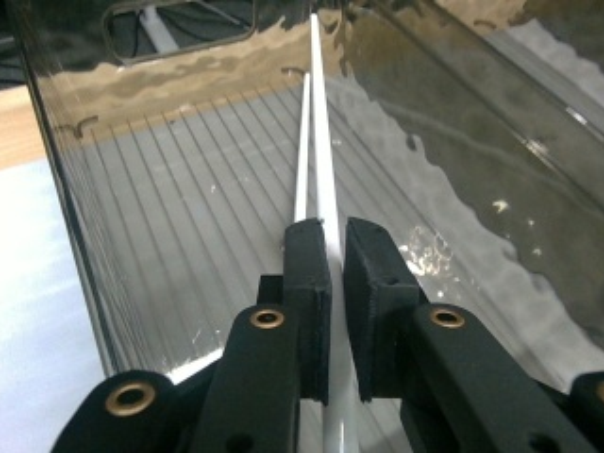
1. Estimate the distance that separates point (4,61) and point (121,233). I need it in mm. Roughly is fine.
1352 mm.
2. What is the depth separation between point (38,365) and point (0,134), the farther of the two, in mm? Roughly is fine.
83 mm.
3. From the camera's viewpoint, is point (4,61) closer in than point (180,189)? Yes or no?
No.
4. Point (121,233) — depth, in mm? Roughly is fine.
197 mm.
